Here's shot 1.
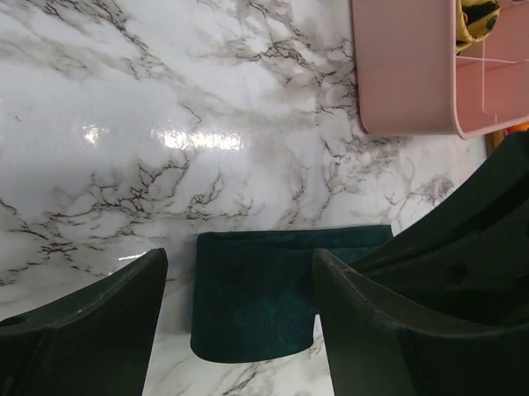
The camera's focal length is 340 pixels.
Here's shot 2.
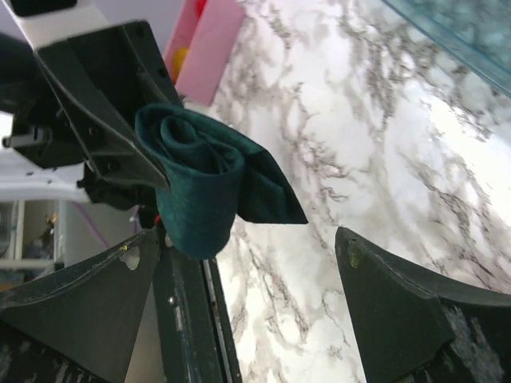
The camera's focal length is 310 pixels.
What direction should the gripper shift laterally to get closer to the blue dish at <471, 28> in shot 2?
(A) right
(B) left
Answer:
A
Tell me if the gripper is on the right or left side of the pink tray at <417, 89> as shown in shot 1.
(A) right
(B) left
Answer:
B
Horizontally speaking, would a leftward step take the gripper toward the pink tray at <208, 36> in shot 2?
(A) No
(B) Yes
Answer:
B
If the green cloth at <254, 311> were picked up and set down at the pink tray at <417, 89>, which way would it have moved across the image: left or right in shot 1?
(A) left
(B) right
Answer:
B
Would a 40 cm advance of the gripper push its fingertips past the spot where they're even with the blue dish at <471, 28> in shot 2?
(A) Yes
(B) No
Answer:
A
